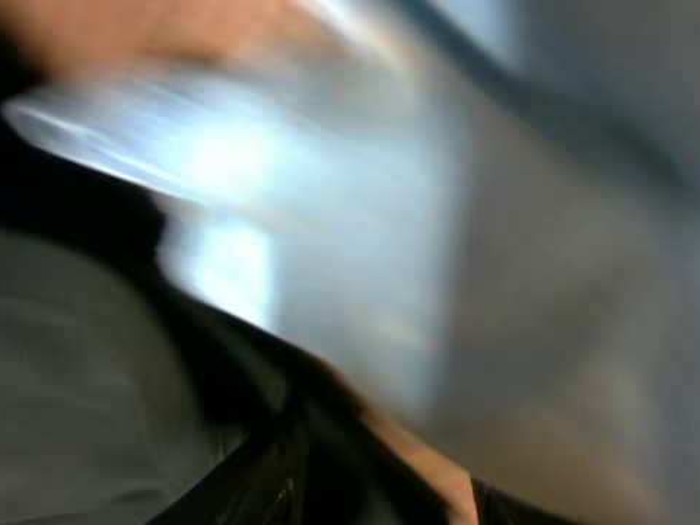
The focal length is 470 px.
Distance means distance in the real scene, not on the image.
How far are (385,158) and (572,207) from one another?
2.9 centimetres

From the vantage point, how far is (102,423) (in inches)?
4.38

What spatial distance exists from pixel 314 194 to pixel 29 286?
0.061 meters

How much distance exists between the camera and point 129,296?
9.5cm

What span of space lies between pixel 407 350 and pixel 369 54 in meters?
0.049

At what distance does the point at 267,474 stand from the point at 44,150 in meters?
0.064

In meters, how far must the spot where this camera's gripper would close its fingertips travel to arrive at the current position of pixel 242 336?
0.034

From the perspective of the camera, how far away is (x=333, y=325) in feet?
0.285

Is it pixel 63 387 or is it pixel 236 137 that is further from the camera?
pixel 63 387

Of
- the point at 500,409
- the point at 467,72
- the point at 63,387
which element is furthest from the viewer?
the point at 63,387

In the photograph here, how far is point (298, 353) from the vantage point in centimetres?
9.3

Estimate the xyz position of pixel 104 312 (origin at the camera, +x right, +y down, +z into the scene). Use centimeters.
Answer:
(-4.9, 1.0, 9.8)

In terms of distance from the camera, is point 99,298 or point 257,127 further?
point 99,298

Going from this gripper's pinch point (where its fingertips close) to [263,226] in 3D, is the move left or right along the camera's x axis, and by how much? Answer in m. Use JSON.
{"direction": "left", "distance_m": 0.022}

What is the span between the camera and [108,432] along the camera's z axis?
0.369 feet

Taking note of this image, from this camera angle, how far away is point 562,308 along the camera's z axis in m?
0.074

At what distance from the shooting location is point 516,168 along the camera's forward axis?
0.219 feet

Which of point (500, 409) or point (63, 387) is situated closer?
point (500, 409)

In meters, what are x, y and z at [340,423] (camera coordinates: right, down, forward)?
(-0.002, 0.033, 0.098)

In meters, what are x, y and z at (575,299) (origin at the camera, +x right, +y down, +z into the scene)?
(0.036, 0.006, 0.073)

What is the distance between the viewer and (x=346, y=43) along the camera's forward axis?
0.213ft

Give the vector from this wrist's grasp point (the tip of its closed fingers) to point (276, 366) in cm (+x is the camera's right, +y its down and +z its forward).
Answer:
(-2.2, -1.4, 0.2)

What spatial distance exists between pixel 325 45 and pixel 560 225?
4.3cm

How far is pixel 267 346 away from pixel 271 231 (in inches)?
1.02

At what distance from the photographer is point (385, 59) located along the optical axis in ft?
0.213

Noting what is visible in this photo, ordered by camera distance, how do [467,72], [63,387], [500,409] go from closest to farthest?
[467,72], [500,409], [63,387]
